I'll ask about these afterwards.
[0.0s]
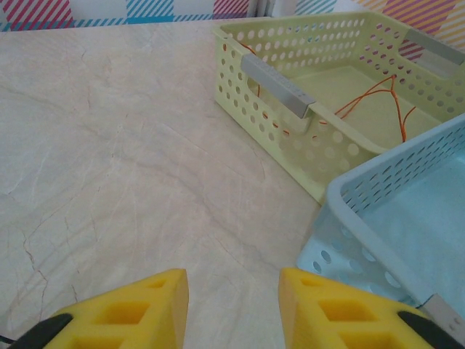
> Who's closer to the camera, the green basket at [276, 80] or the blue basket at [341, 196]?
the blue basket
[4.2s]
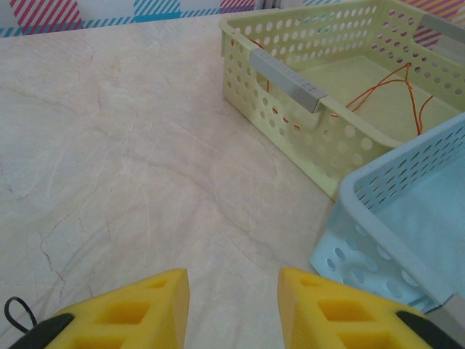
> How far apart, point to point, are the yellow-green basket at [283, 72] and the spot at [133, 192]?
150 mm
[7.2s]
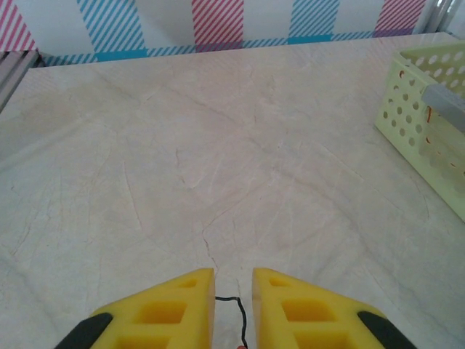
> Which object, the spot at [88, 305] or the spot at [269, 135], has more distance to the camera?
the spot at [269, 135]
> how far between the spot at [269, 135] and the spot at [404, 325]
205 mm
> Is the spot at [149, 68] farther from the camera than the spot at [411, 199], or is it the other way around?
the spot at [149, 68]
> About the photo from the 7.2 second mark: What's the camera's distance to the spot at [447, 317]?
186 mm
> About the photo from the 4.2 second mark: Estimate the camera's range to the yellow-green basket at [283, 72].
217 mm
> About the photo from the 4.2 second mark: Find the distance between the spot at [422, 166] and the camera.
222 mm
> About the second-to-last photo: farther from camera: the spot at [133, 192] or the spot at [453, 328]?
the spot at [133, 192]
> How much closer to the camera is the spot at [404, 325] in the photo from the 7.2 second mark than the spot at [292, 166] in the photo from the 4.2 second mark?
87 mm
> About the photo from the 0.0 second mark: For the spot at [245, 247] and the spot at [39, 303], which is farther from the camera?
the spot at [245, 247]
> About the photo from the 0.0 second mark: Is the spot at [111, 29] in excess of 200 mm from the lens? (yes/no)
yes
